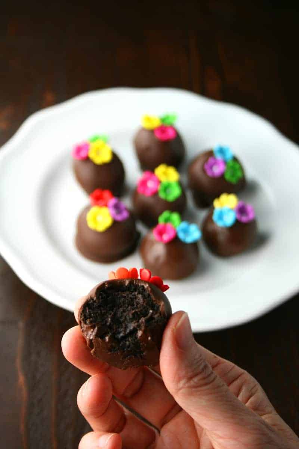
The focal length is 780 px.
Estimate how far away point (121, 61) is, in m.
0.56
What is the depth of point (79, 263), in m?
0.42
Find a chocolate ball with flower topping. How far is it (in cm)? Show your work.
Pixel: (106, 229)
Opposite edges: (102, 190), (108, 262)
Apparent size = sqrt((108 - 102)**2 + (262 - 190)**2) = 72 px
True size ~ 3.9 cm
Distance from the camera = focal length * true size / apparent size = 780 * 3.9 / 72 = 42.2 cm
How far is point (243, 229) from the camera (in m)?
0.42
